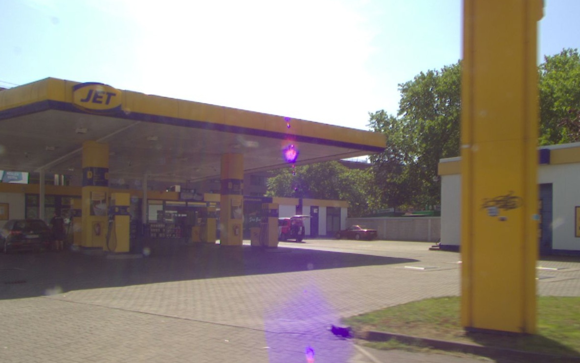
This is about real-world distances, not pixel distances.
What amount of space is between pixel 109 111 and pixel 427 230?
31.2 meters

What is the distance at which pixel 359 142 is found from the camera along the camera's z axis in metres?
22.0

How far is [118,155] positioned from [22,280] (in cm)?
1393

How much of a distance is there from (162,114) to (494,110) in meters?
12.7

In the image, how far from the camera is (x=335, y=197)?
49.2 meters

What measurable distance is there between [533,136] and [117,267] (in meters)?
13.0

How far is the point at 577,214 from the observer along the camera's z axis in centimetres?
1930

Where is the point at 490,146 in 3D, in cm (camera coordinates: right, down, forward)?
(245, -41, 588)

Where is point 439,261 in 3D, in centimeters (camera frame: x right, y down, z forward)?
(583, 299, 1853)

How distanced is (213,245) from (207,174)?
1000cm

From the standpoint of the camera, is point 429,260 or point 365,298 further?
point 429,260

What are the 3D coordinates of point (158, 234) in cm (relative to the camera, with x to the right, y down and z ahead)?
(-1006, 395, 3655)

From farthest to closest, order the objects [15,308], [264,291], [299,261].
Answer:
1. [299,261]
2. [264,291]
3. [15,308]

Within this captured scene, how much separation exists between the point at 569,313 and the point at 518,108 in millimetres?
3308

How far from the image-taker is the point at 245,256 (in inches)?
760

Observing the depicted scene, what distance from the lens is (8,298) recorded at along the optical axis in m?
9.66

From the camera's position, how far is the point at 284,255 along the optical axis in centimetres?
1956

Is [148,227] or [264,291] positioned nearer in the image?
[264,291]

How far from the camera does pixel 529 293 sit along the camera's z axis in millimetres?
5506

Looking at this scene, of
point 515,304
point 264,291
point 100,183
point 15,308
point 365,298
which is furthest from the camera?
point 100,183

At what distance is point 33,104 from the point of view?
15.0m

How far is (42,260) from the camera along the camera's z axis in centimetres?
1681

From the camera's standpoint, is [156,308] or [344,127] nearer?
[156,308]
